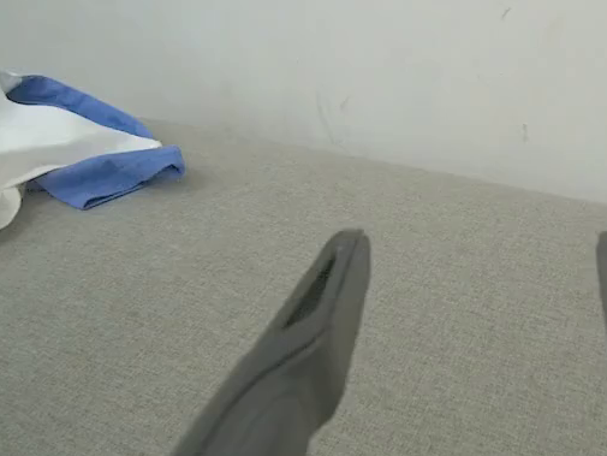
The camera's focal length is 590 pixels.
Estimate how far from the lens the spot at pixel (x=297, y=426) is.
8.3 cm.
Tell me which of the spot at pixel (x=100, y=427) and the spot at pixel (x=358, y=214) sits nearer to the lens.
The spot at pixel (x=100, y=427).
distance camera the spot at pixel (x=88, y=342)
37.8 cm.
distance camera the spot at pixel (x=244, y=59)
78.4 cm.
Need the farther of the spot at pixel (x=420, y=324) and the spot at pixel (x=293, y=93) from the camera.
The spot at pixel (x=293, y=93).
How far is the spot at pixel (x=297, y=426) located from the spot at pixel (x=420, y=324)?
27.0 cm.
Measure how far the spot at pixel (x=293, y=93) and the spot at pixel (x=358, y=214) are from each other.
35.3 cm.
